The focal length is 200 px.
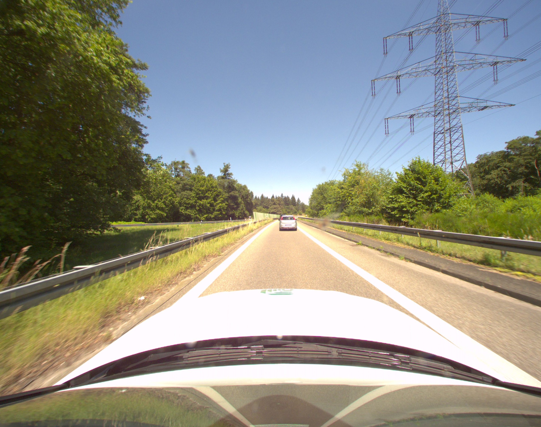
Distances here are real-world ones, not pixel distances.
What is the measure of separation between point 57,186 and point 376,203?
26782 mm

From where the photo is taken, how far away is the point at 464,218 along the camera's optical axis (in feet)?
34.9

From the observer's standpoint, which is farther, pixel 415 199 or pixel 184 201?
pixel 184 201

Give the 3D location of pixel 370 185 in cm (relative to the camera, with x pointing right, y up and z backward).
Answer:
(1209, 335, -2537)

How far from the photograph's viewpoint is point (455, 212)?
11.6 meters

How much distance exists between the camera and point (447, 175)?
18.6 metres

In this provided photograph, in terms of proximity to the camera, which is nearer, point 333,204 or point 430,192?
point 430,192

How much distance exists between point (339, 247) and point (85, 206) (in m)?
11.2

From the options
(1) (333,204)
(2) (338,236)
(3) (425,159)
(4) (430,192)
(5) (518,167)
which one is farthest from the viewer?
(5) (518,167)

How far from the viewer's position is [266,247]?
950cm

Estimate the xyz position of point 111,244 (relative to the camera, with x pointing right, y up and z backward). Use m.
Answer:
(-12.63, -2.48, -15.73)

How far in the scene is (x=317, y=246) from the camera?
30.8 ft

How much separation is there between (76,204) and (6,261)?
3501 millimetres

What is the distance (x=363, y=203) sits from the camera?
2627 centimetres

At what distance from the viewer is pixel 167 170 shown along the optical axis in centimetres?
1088

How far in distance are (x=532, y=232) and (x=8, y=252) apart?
1756 centimetres

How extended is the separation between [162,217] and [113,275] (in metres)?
59.8

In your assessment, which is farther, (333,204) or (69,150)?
(333,204)

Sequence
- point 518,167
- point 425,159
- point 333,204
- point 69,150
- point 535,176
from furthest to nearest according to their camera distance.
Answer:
point 518,167, point 535,176, point 333,204, point 425,159, point 69,150

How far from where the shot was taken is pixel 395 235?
966 cm

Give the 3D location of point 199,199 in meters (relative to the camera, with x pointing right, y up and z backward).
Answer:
(-22.99, 3.96, -61.99)

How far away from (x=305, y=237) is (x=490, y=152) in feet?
238

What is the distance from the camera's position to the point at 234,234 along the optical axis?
11.8 m
